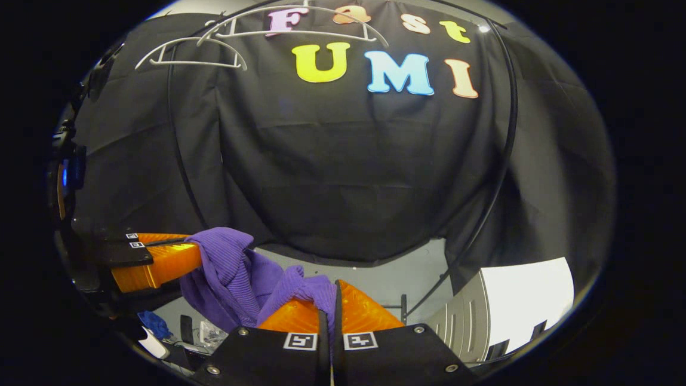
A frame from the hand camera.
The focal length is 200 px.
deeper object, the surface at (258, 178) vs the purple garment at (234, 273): surface at (258, 178)
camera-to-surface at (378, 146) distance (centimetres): 94.3
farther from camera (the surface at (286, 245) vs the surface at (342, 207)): surface at (286, 245)
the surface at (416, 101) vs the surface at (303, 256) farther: surface at (303, 256)
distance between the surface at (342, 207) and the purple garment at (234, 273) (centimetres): 94.5
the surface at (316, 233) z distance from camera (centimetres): 120.4
